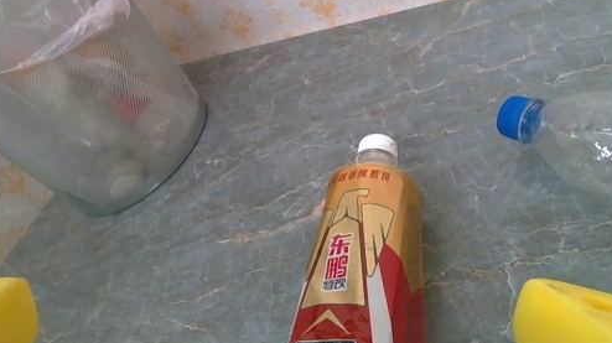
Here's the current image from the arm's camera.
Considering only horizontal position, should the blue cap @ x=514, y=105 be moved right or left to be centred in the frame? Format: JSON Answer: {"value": "left"}
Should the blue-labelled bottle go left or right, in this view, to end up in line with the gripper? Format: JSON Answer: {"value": "left"}
